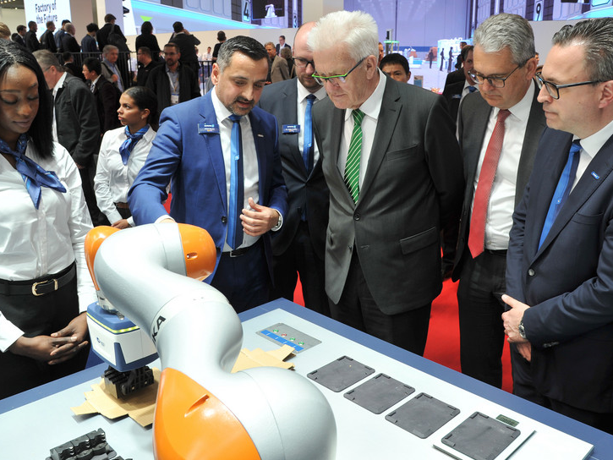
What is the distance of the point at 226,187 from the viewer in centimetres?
225

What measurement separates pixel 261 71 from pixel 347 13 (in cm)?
42

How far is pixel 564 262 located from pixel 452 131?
31.0 inches

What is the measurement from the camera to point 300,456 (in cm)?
64

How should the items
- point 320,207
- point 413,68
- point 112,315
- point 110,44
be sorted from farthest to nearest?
point 413,68
point 110,44
point 320,207
point 112,315

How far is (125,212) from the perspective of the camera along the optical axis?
4356 mm

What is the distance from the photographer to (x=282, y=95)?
2.89 m

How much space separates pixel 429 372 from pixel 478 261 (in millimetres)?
961

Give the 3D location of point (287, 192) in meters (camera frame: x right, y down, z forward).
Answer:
(-0.09, -0.17, 2.55)

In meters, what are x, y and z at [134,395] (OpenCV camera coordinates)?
(-0.42, 0.40, 1.37)

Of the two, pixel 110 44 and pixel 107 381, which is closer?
pixel 107 381

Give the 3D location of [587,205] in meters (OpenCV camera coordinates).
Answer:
(0.86, -0.08, 1.64)

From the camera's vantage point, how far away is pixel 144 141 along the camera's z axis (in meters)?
4.06

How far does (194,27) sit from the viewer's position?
14.6 metres

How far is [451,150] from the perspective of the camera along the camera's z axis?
225 cm

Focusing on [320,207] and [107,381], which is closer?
[107,381]

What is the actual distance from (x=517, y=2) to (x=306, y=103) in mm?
9599

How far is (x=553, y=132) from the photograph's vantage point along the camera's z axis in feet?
6.38

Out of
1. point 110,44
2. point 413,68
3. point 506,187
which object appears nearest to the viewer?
point 506,187

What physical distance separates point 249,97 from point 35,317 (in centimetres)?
112

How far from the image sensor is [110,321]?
4.05 feet

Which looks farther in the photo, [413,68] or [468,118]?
[413,68]

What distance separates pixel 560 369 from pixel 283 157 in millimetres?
1604
